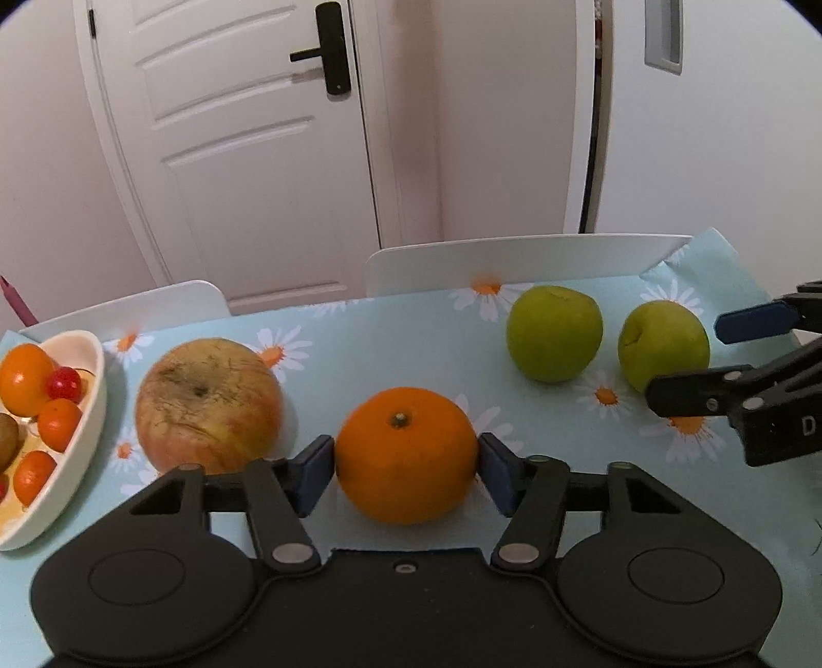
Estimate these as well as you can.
Taking max over x of the image's centre point and the white bowl at (95, 406), which would be picked, the centre or the object?
the centre
If the camera wanted to lean toward the white bowl at (95, 406), which way would it lean, right or left?
left
